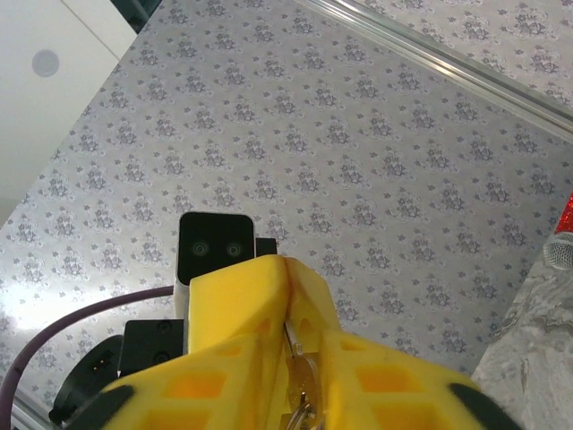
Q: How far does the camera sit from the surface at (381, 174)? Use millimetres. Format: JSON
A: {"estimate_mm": 699}
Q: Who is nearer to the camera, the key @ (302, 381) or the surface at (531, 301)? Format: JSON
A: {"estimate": "key @ (302, 381)"}
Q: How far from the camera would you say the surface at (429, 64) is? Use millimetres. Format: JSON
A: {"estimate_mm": 718}
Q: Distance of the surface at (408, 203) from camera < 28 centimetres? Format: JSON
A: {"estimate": false}
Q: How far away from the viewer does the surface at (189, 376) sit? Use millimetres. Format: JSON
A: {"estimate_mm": 72}
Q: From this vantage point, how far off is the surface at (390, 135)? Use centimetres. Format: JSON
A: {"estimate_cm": 70.9}
